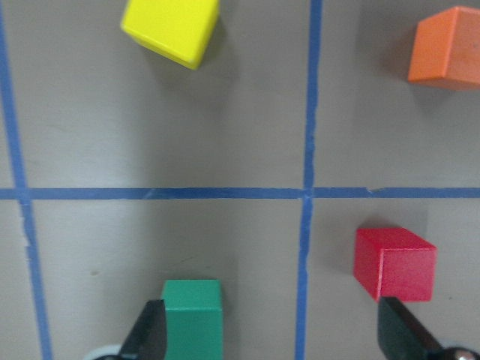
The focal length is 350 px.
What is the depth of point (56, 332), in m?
0.32
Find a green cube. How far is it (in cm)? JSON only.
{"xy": [192, 300], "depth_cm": 28.2}
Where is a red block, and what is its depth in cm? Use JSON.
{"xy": [395, 262], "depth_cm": 28.0}
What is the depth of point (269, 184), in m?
0.31
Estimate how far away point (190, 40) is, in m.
0.23
